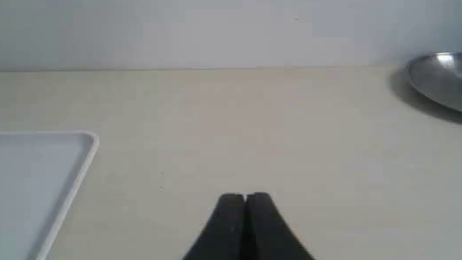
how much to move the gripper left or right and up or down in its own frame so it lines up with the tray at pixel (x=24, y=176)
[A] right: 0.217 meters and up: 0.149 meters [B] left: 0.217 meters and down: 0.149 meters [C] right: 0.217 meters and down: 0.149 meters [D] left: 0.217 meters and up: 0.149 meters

[B]

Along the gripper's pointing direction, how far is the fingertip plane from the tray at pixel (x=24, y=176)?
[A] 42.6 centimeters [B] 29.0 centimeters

[B]

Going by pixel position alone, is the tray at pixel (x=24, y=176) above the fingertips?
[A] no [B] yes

[B]

